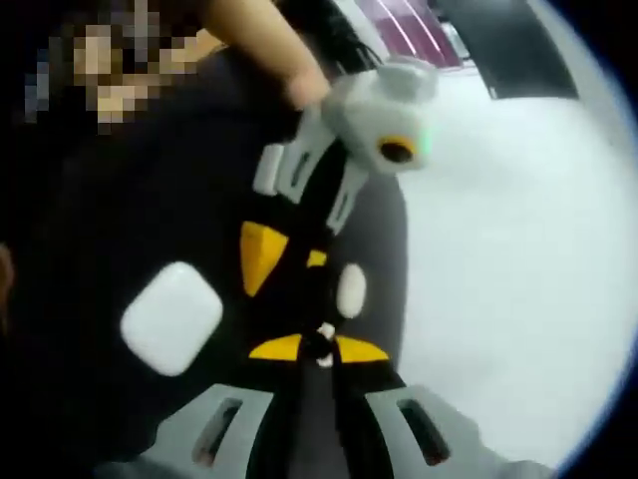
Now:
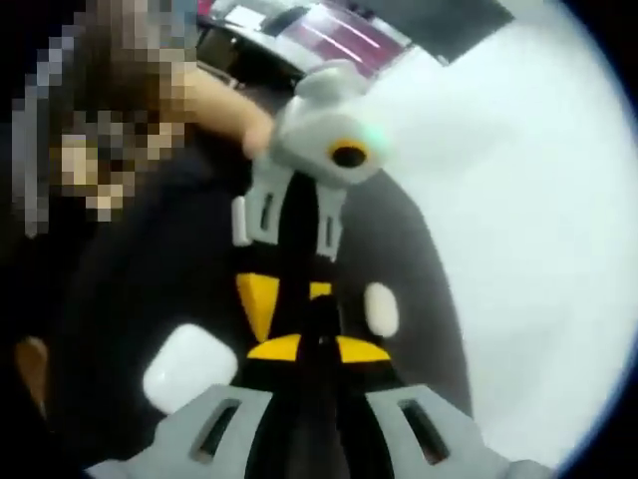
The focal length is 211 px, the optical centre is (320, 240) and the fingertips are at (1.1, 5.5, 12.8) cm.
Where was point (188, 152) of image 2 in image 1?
[221, 74]
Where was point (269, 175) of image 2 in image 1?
[314, 134]
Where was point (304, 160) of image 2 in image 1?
[356, 137]
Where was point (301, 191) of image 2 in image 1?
[331, 158]
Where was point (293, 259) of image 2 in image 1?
[302, 222]
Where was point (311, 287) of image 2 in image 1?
[310, 255]
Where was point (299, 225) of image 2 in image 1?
[319, 191]
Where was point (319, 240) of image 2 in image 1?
[331, 212]
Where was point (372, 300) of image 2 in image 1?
[348, 282]
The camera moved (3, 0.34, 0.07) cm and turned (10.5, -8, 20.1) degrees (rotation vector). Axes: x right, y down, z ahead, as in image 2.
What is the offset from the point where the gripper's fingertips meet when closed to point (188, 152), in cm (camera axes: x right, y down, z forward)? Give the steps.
In image 1: (221, 74)
Lens distortion: too large to triangulate
Depth ≈ 17.8 cm
Right of the camera ≈ -13.9 cm
Down from the camera ≈ -9.4 cm
From the fingertips = (right, down, depth) - fingertips = (-13.9, -9.4, 17.8) - (1.1, 5.5, 12.8) = (-15.0, -14.9, 5.0) cm
Between the fingers? no
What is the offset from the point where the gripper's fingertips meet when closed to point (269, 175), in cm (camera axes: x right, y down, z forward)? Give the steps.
In image 1: (314, 134)
Lens distortion: small
Corrected for the turn = (314, 134) rotated by (-10.5, 8, -20.1) degrees = (315, 181)
Shift in x = 315 - 269 = 46 px
Pixels from centre = 315 - 320 = -5 px
Depth = (focal length · move right - pixels from centre · move ahead) / shift = (211 · 3 - (-5) · 0.07) / 46 = (633 - (-0.35)) / 46 = 633.35 / 46 = 13.8 cm
Right of the camera ≈ -3.5 cm
Down from the camera ≈ -4.5 cm
From the fingertips = (right, down, depth) - fingertips = (-3.5, -4.5, 13.8) - (1.1, 5.5, 12.8) = (-4.6, -10.0, 1.0) cm
Between the fingers? no
